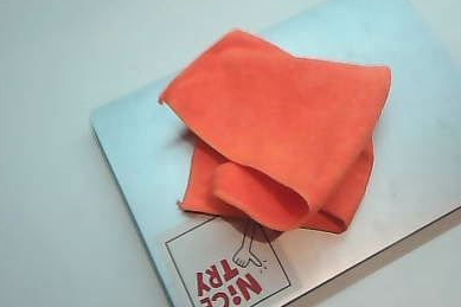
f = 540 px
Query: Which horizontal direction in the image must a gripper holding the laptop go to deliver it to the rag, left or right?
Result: left
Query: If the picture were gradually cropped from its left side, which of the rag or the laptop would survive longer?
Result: the laptop
